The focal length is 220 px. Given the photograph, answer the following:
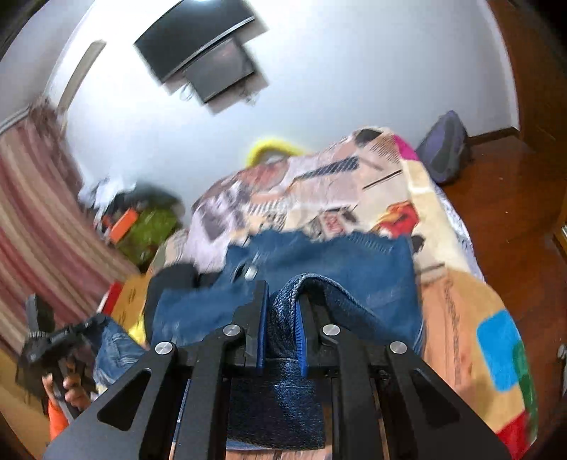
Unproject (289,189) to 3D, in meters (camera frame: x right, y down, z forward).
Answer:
(0.037, -0.131, 0.627)

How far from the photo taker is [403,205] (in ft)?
1.446

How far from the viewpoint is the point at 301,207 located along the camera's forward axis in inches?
22.47

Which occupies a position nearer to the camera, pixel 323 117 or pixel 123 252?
pixel 323 117

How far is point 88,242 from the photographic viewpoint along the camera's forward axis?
1.355m

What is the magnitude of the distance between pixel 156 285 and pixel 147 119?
133.5 centimetres

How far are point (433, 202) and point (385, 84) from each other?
1040mm

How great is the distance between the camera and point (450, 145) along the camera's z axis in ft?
2.795

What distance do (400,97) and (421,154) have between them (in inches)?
15.72

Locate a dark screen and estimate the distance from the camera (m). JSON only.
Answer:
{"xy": [209, 64], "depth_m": 0.924}

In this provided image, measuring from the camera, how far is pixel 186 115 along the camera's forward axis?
122.2 cm

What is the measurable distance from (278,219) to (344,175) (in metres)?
0.223

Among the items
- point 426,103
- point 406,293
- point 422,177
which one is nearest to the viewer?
point 406,293

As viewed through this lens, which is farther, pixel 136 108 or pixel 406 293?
pixel 136 108

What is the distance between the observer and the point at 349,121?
1187 millimetres

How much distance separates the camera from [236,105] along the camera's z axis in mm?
1174

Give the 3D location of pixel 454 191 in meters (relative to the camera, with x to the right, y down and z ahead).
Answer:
(0.964, -0.232, 0.883)

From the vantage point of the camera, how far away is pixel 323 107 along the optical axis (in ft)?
3.749
